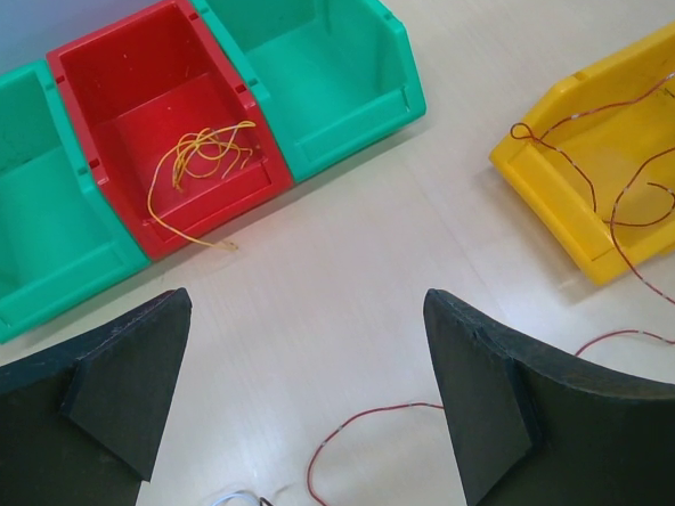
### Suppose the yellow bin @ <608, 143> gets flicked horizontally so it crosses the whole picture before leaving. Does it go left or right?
Left.

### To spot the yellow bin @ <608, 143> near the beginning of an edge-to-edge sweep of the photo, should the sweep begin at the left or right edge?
Right.

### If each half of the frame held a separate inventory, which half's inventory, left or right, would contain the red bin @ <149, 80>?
Left.

